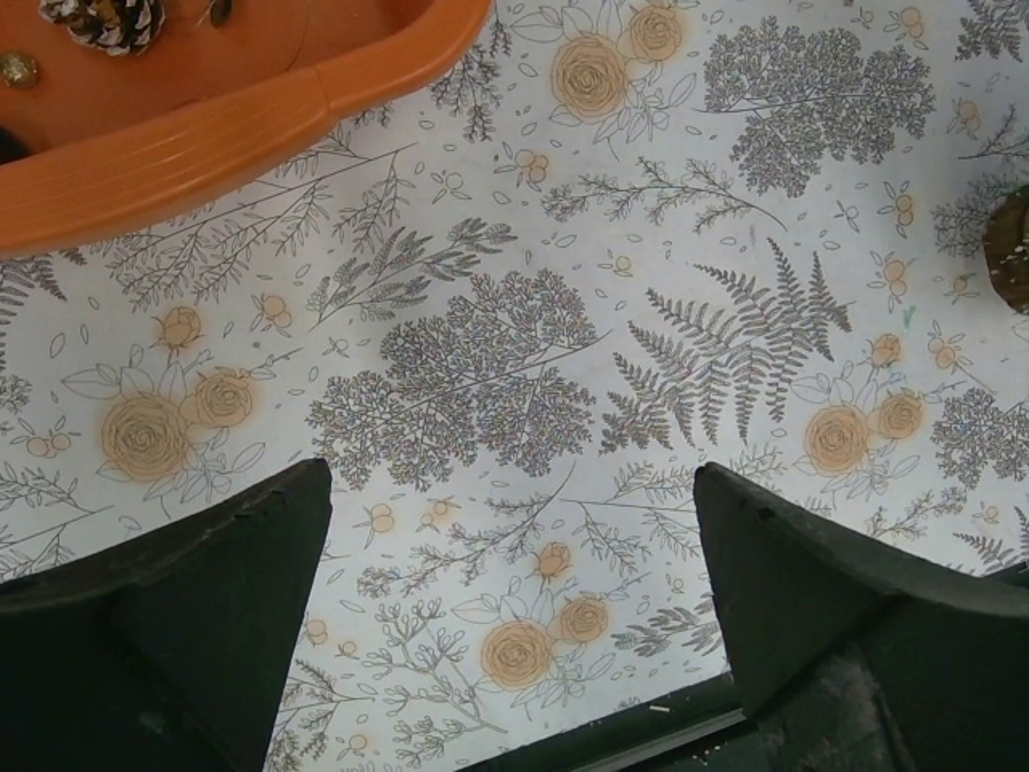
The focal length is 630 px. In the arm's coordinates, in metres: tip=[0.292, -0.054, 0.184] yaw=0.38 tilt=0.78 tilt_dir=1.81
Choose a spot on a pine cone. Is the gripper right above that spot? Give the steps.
Pine cone: at (119, 28)
Where the gripper would land: (464, 397)
Error right in the image ≈ -0.141 m
Error up in the image ≈ 0.151 m
Image right, in the arm's axes = (cos(yaw), sin(yaw)) = (cos(0.38), sin(0.38)) = (0.929, 0.371)
Image up, in the arm's axes = (-sin(yaw), cos(yaw)) = (-0.371, 0.929)
Move = error right × image right + error up × image up = -0.141 × (0.929, 0.371) + 0.151 × (-0.371, 0.929) = (-0.187, 0.088) m
New position = tip + move = (0.292, -0.054) + (-0.187, 0.088) = (0.105, 0.034) m
Distance to move = √((-0.187)² + 0.088²) = 0.207 m
Lined up (within 0.02 m)? 0.207 ≥ 0.02, so no
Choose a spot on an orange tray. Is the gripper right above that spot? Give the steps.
Orange tray: at (145, 137)
Where the gripper would land: (464, 397)
Error right in the image ≈ -0.104 m
Error up in the image ≈ 0.090 m
Image right, in the arm's axes = (cos(yaw), sin(yaw)) = (cos(0.38), sin(0.38)) = (0.929, 0.371)
Image up, in the arm's axes = (-sin(yaw), cos(yaw)) = (-0.371, 0.929)
Move = error right × image right + error up × image up = -0.104 × (0.929, 0.371) + 0.090 × (-0.371, 0.929) = (-0.130, 0.045) m
New position = tip + move = (0.292, -0.054) + (-0.130, 0.045) = (0.162, -0.009) m
Distance to move = √((-0.130)² + 0.045²) = 0.138 m
Lined up (within 0.02 m)? 0.138 ≥ 0.02, so no
